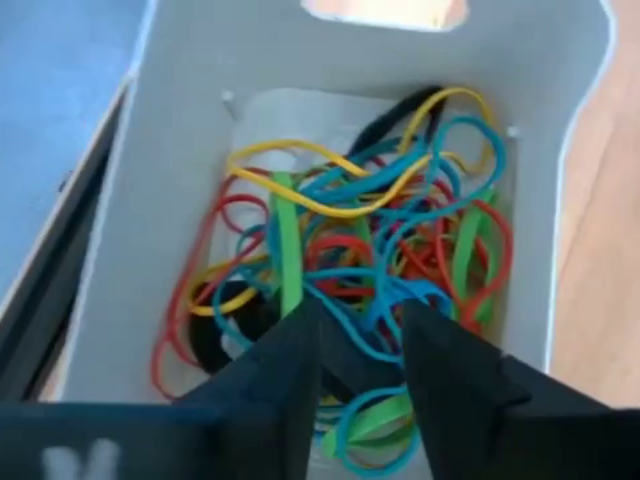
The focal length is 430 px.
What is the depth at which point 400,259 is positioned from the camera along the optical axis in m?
0.16

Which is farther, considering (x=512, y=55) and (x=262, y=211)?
(x=262, y=211)

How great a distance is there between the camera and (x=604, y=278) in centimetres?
18.2

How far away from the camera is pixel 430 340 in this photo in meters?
0.09

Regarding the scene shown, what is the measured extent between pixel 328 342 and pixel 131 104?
0.312ft

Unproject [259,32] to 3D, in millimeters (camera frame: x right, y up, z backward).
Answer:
(-23, 80, -168)

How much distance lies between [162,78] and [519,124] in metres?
0.14

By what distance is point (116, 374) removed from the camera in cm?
13.5

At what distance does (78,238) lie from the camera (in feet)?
0.64

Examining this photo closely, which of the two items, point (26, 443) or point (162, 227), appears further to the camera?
point (162, 227)

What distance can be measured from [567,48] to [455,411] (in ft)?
0.40

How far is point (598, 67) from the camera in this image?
4.97 inches

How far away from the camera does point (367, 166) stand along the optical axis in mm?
175

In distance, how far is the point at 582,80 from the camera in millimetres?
131

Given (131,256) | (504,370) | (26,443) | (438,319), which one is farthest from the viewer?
(131,256)

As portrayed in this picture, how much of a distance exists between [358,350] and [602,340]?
0.11 m

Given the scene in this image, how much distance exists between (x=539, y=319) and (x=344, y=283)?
6.5 cm

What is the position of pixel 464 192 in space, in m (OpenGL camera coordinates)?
(0.064, 0.021, -0.189)

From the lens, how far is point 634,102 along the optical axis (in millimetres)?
195

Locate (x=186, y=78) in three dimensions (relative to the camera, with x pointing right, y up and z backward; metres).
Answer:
(-0.048, 0.058, -0.154)

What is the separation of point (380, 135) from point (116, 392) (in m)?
0.14

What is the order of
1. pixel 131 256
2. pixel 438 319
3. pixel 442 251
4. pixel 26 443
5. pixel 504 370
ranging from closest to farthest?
pixel 26 443 → pixel 504 370 → pixel 438 319 → pixel 131 256 → pixel 442 251

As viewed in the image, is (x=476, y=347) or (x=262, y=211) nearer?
(x=476, y=347)
